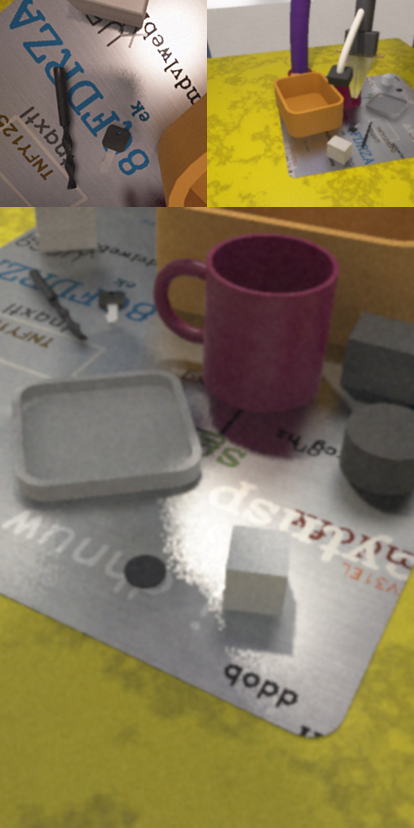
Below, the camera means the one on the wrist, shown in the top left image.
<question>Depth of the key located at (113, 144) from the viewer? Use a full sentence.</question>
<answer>The range from the camera to the key located at (113, 144) is 0.175m.</answer>
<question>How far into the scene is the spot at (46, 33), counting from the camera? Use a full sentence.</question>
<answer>The camera sees the spot at (46, 33) at a depth of 0.173m.</answer>
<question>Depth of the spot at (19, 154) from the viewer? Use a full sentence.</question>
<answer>In this image, the depth of the spot at (19, 154) is roughly 0.194m.</answer>
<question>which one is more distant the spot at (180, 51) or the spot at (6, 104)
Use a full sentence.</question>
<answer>In terms of distance to the camera, between the spot at (180, 51) and the spot at (6, 104) the larger belongs to the spot at (6, 104).</answer>
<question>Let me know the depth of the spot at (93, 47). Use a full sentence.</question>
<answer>The spot at (93, 47) is at a depth of 0.169m.</answer>
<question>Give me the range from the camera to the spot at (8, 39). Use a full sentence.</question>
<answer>The spot at (8, 39) appears at a camera distance of 0.179m.</answer>
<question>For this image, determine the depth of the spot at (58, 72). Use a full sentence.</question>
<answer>The z-distance from the camera to the spot at (58, 72) is 0.168m.</answer>
